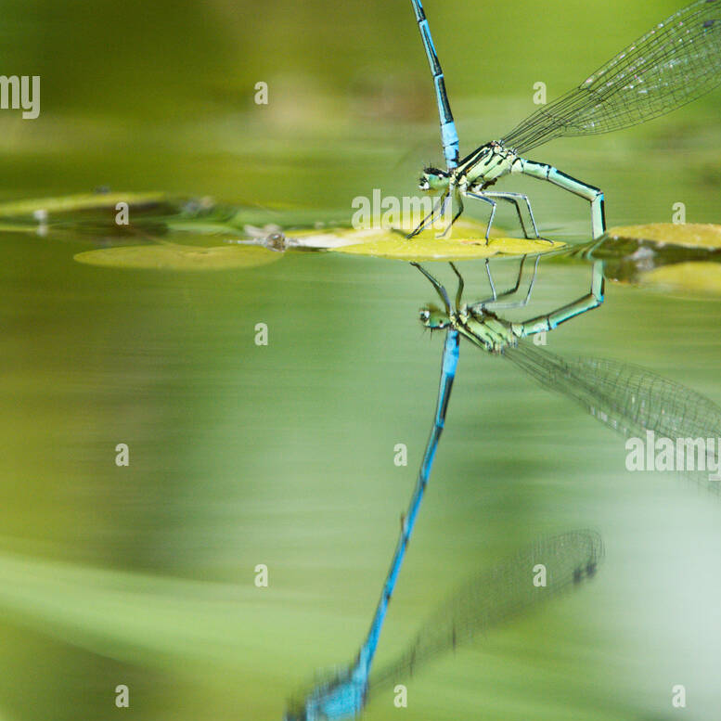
[request] Tell me the distance between the camera and the yellow-green lily pad @ (419, 245). Give it in centimetres.
[reply] I'd estimate 13.8 centimeters.
